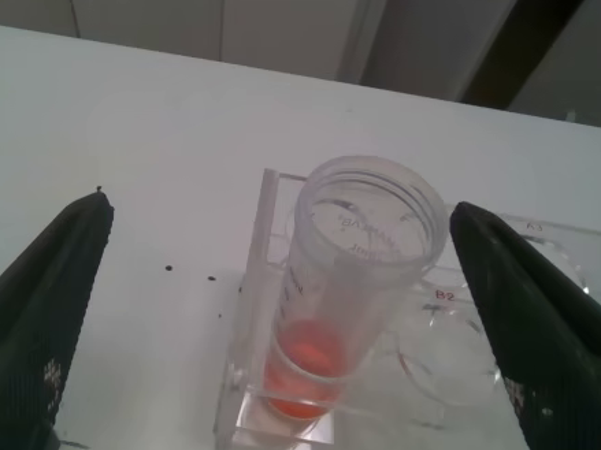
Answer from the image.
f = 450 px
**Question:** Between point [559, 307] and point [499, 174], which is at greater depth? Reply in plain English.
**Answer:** Depth comparison of point [559, 307] and point [499, 174]: the farther is point [499, 174].

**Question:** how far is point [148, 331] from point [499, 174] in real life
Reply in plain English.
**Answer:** The segment joining point [499, 174] and point [148, 331] has a length of 9.0 inches.

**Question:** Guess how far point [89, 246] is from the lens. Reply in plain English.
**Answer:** Point [89, 246] sits 4.0 inches from the camera.

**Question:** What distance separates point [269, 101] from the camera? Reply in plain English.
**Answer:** Relative to the camera, point [269, 101] sits at a depth of 11.6 inches.

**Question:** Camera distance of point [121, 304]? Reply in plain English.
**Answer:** The range from the camera to point [121, 304] is 7.5 inches.

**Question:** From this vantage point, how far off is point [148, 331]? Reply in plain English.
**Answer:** The depth of point [148, 331] is 7.3 inches.

